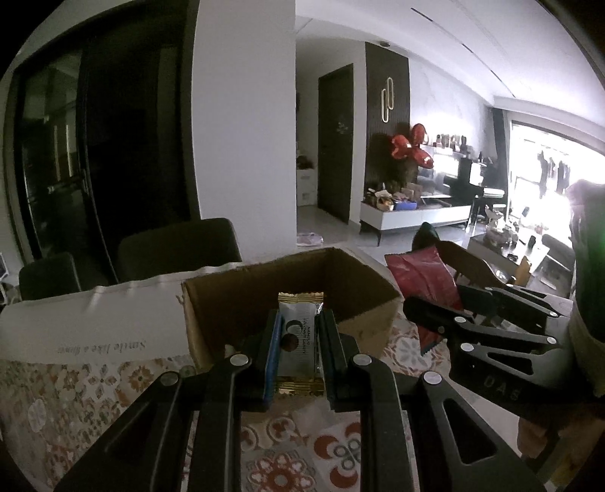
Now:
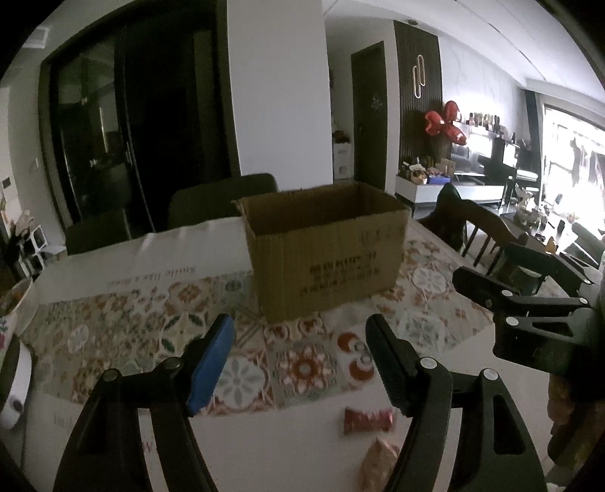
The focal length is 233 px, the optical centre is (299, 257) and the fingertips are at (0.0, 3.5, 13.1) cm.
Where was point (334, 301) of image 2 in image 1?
[305, 397]
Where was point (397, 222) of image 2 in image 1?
[386, 316]
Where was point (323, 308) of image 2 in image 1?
[293, 406]
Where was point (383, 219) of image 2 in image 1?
[368, 318]
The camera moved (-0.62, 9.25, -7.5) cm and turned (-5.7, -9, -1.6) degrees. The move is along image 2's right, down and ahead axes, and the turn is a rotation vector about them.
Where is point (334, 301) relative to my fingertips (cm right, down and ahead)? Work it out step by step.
In image 1: (305, 397)
Lens distortion: too large to triangulate
Depth ≈ 35.0 cm
Right of the camera ≈ 5.4 cm
Down from the camera ≈ 6.8 cm
Offset = (right, down, depth) - fingertips = (5.4, 6.8, 35.0) - (0.0, 3.5, 13.1) = (5.4, 3.3, 21.9) cm
Between the fingers? no
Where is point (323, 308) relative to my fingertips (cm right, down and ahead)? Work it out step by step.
In image 1: (293, 406)
Lens distortion: too large to triangulate
Depth ≈ 35.0 cm
Right of the camera = (x - centre x) * depth / focal length = (323 - 299) * 35.0 / 233 = 3.6 cm
Down from the camera = (y - centre y) * depth / focal length = (308 - 257) * 35.0 / 233 = 7.7 cm
Offset = (right, down, depth) - fingertips = (3.6, 7.7, 35.0) - (0.0, 3.5, 13.1) = (3.6, 4.2, 21.9) cm
Between the fingers? no
